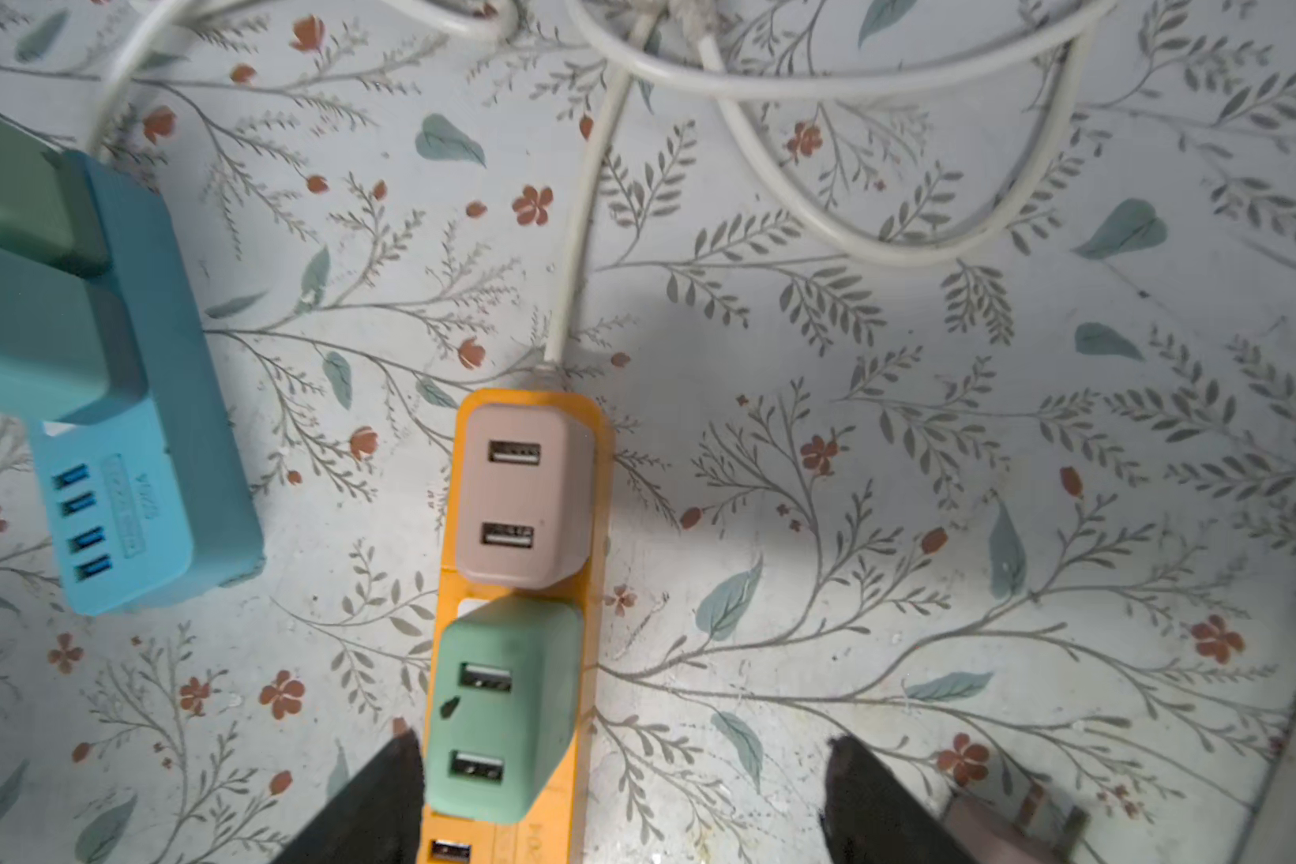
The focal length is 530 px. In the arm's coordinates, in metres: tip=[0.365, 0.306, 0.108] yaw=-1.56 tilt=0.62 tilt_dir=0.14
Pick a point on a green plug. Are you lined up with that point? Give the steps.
Green plug: at (505, 713)
Spot straight below the gripper: (646, 655)
Error right in the image ≈ -0.027 m
Error up in the image ≈ 0.002 m
Image right, in the arm's axes = (cos(yaw), sin(yaw)) = (cos(-1.56), sin(-1.56)) = (0.011, -1.000)
Image up, in the arm's axes = (-sin(yaw), cos(yaw)) = (1.000, 0.011)
Move = error right · image right + error up · image up = -0.027 · (0.011, -1.000) + 0.002 · (1.000, 0.011) = (0.002, 0.027) m
New position = tip + move = (0.365, 0.306) + (0.002, 0.027) = (0.367, 0.333) m
Distance to move = √(0.002² + 0.027²) = 0.027 m
Lined up (within 0.02 m)? 0.027 ≥ 0.02, so no
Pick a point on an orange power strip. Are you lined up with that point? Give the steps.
Orange power strip: at (542, 862)
Spot straight below the gripper: (646, 655)
Error right in the image ≈ -0.030 m
Error up in the image ≈ -0.051 m
Image right, in the arm's axes = (cos(yaw), sin(yaw)) = (cos(-1.56), sin(-1.56)) = (0.011, -1.000)
Image up, in the arm's axes = (-sin(yaw), cos(yaw)) = (1.000, 0.011)
Move = error right · image right + error up · image up = -0.030 · (0.011, -1.000) + (-0.051) · (1.000, 0.011) = (-0.051, 0.029) m
New position = tip + move = (0.365, 0.306) + (-0.051, 0.029) = (0.314, 0.335) m
Distance to move = √((-0.051)² + 0.029²) = 0.059 m
Lined up (within 0.02 m)? 0.059 ≥ 0.02, so no
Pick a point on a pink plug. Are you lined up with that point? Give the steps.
Pink plug: at (523, 496)
Spot straight below the gripper: (646, 655)
Error right in the image ≈ -0.023 m
Error up in the image ≈ 0.047 m
Image right, in the arm's axes = (cos(yaw), sin(yaw)) = (cos(-1.56), sin(-1.56)) = (0.011, -1.000)
Image up, in the arm's axes = (-sin(yaw), cos(yaw)) = (1.000, 0.011)
Move = error right · image right + error up · image up = -0.023 · (0.011, -1.000) + 0.047 · (1.000, 0.011) = (0.047, 0.024) m
New position = tip + move = (0.365, 0.306) + (0.047, 0.024) = (0.412, 0.330) m
Distance to move = √(0.047² + 0.024²) = 0.053 m
Lined up (within 0.02 m)? 0.053 ≥ 0.02, so no
